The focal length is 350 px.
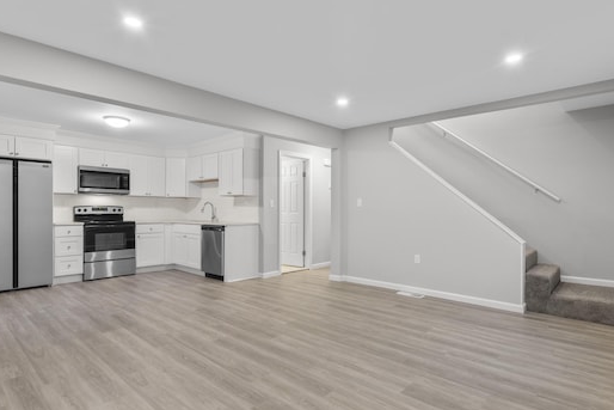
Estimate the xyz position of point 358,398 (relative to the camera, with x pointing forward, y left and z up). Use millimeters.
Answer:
(2114, -317, -1183)

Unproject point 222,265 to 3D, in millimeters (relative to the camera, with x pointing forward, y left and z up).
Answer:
(5513, 1327, -965)

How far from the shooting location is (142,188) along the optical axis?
6701 millimetres

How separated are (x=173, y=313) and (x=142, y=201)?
379 cm

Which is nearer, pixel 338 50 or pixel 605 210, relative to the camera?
pixel 338 50

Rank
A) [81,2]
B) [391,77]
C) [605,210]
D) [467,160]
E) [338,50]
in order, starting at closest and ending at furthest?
[81,2]
[338,50]
[391,77]
[605,210]
[467,160]

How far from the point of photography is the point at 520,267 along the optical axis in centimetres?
391

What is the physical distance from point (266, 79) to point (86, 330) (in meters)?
2.96

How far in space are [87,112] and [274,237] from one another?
10.5 feet

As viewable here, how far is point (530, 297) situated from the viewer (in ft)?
12.6

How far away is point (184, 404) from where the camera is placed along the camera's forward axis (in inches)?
81.3

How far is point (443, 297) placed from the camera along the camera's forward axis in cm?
446

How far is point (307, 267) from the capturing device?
6695 mm

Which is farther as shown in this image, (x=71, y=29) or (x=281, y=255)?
(x=281, y=255)

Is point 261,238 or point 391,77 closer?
point 391,77

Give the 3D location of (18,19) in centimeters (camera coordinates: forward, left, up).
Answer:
(236, 191, 122)

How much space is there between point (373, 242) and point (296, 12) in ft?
11.9

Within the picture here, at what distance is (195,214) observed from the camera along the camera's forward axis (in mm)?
7459

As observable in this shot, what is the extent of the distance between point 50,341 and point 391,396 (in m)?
2.92

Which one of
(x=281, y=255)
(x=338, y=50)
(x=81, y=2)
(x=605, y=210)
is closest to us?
(x=81, y=2)

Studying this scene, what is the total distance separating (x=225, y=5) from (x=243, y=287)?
12.6 feet

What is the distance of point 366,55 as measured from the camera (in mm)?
2922

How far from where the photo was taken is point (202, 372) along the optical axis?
97.6 inches
